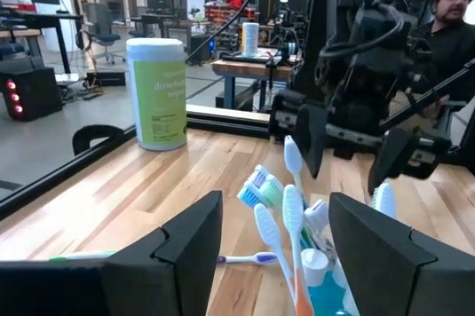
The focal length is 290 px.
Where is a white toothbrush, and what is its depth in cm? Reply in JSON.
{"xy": [267, 226], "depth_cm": 20.1}
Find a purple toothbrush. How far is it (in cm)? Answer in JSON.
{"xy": [263, 258], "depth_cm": 35.4}
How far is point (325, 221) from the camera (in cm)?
19.7
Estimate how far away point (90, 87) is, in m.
3.43
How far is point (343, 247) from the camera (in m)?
0.09
